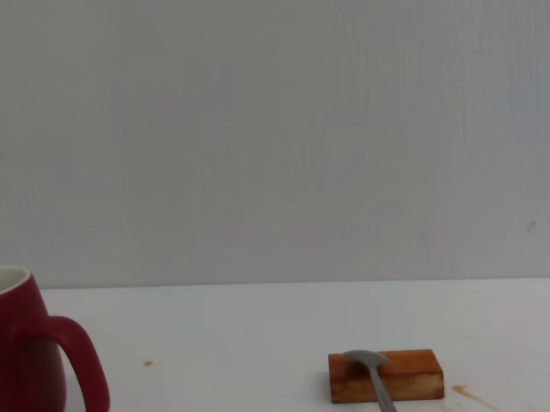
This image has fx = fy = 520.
- Which is at a greater distance from the camera, the surface at <339, 233> or the small brown stain at pixel <468, 394>?
- the surface at <339, 233>
- Depth to the surface at <202, 351>, please. (Unit: centimetres)
- ~37.3 cm
- Estimate the distance from the camera to the surface at <432, 244>. (Unit: centimetres)
- ~46.7 cm
- Could you estimate how far the surface at <357, 353> is from the camera, in centimetres?
- ~31.3 cm
- Length of the straight line joining the surface at <381, 126> and the small brown stain at pixel <468, 394>, in centimetres?
- ~23.3 cm
- Depth to the surface at <381, 126>, please. (Unit: centimetres)
- ~44.8 cm
